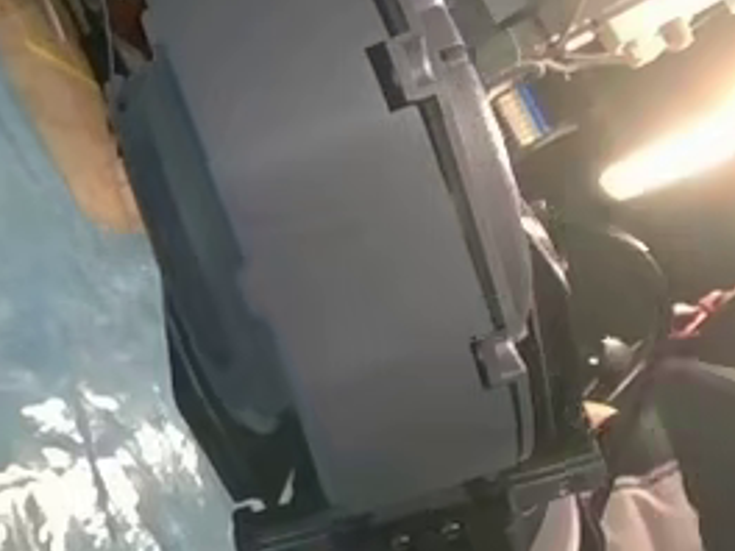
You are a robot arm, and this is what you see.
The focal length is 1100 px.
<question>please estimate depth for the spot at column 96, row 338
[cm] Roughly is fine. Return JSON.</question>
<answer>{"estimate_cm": 54}</answer>
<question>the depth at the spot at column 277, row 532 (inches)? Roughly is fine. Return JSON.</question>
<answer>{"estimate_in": 8}</answer>
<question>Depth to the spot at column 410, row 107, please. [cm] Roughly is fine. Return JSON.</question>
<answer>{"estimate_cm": 12}</answer>
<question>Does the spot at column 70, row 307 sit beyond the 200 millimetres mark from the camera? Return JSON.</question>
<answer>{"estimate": true}</answer>
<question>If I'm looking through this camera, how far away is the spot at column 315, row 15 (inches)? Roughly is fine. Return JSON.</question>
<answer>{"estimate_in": 5}</answer>
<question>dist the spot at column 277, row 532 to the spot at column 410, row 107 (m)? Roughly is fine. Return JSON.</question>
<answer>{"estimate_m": 0.12}</answer>
